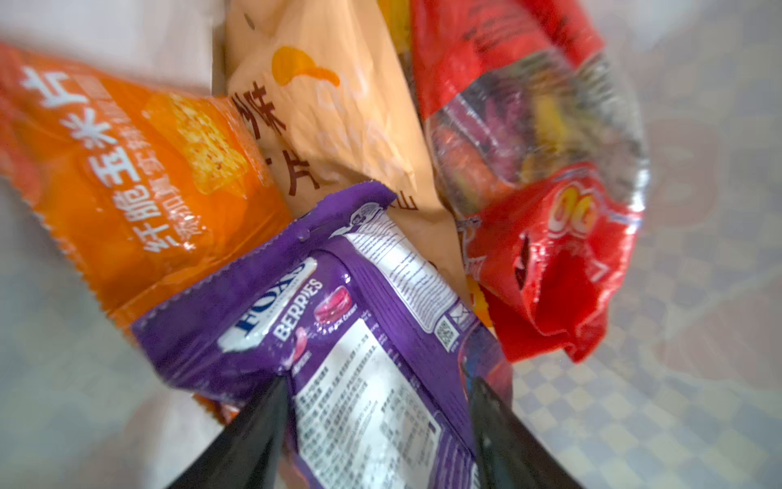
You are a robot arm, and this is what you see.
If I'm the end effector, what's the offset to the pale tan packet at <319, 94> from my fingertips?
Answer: 2.3 cm to the left / 8.6 cm up / 7.0 cm forward
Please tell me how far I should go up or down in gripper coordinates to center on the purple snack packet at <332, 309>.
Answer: 2.3 cm up
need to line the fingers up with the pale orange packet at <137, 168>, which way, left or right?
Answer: left
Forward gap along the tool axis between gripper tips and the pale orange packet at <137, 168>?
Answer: about 2.8 cm
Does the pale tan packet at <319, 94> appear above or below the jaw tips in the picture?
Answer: above
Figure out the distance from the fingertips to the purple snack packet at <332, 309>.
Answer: about 3.0 cm
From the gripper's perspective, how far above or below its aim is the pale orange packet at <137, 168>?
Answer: 6.6 cm up
